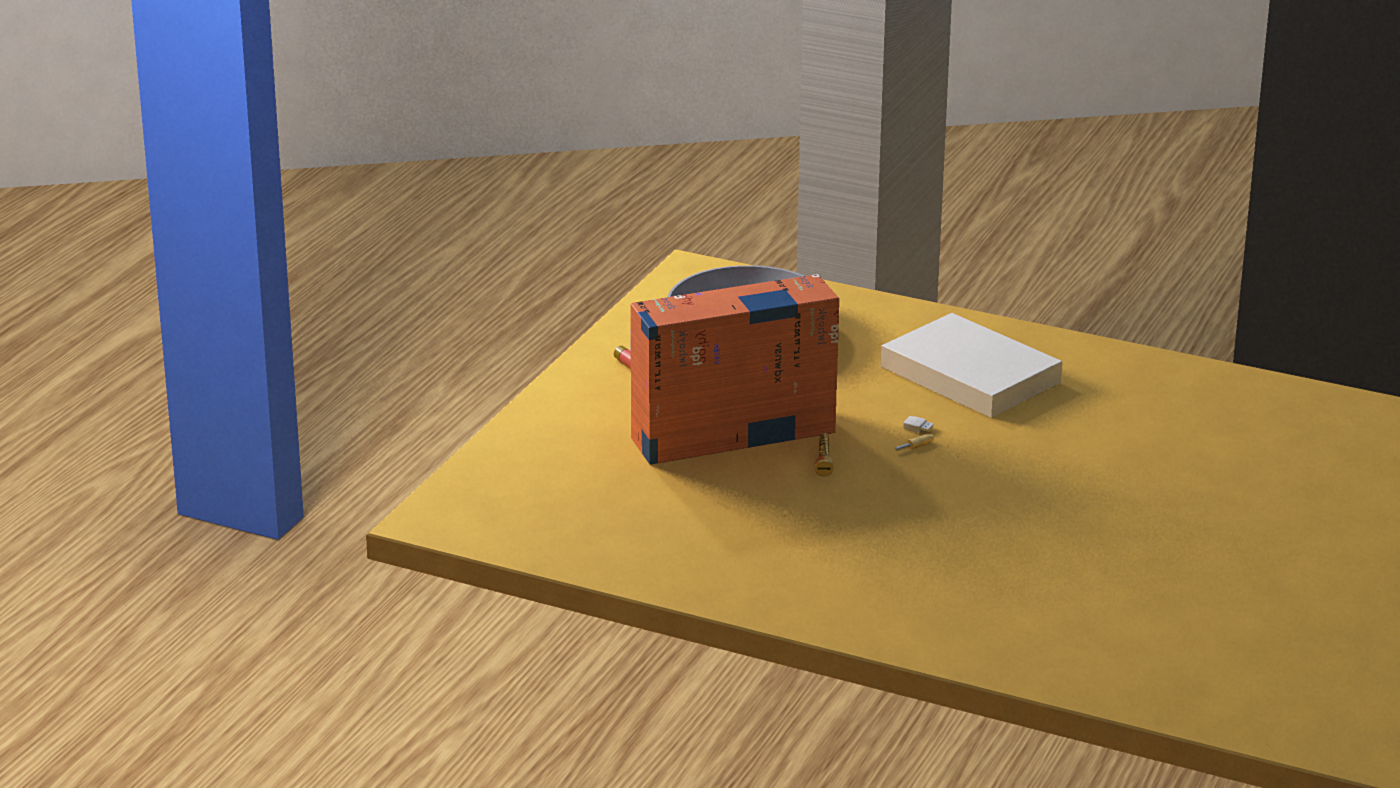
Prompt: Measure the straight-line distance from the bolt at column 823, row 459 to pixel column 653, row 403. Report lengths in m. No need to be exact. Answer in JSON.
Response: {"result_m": 0.2}

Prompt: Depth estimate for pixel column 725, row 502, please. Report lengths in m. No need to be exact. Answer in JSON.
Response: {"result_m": 2.9}

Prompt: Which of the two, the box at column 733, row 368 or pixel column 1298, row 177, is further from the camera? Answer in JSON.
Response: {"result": "pixel column 1298, row 177"}

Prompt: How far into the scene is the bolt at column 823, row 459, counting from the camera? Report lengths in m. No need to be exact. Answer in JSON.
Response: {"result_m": 3.0}

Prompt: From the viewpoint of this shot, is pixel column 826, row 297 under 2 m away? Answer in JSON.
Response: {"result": false}

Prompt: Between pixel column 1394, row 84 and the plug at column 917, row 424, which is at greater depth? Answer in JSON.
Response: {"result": "pixel column 1394, row 84"}

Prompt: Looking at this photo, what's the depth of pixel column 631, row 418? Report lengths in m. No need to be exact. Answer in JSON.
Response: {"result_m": 3.0}

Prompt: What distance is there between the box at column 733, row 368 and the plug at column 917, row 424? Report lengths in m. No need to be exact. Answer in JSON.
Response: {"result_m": 0.2}

